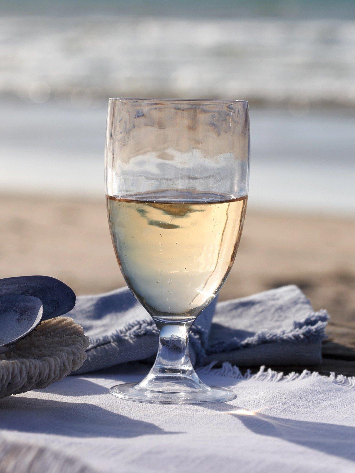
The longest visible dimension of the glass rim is 76 mm.
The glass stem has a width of 20 mm.
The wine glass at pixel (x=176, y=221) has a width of 73 mm.
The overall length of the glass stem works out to 39 mm.
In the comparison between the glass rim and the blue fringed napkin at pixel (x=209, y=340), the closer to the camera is the glass rim.
